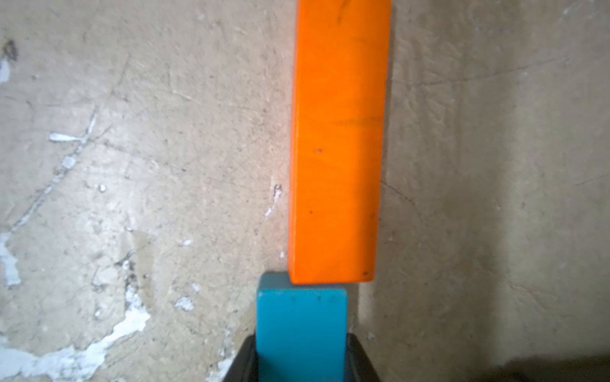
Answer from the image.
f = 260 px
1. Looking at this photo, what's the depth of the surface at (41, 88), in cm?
Roughly 7.8 cm
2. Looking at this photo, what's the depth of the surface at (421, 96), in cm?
Roughly 10.3 cm
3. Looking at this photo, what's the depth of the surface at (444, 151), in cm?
Roughly 10.6 cm
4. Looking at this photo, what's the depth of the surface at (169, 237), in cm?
Roughly 8.8 cm
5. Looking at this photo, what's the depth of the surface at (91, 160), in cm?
Roughly 8.2 cm
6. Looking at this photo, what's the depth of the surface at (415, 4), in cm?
Roughly 10.0 cm
